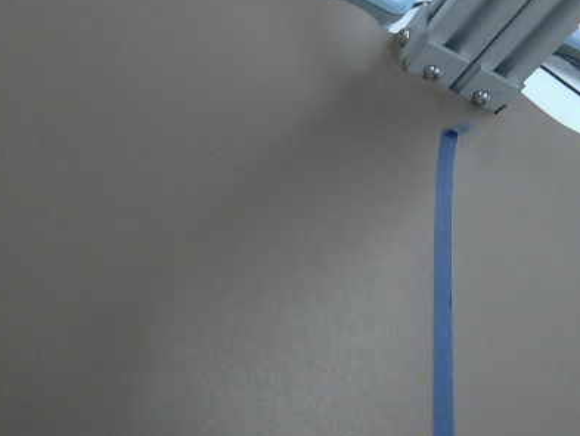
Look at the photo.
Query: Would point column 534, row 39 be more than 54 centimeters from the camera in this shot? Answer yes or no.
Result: no
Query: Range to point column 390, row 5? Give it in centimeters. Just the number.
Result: 56.8
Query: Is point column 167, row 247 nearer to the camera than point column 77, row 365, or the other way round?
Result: point column 77, row 365
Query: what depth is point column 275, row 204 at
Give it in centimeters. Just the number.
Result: 29.6
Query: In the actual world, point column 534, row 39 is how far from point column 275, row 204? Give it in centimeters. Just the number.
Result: 16.9
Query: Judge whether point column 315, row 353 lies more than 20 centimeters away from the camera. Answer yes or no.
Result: yes
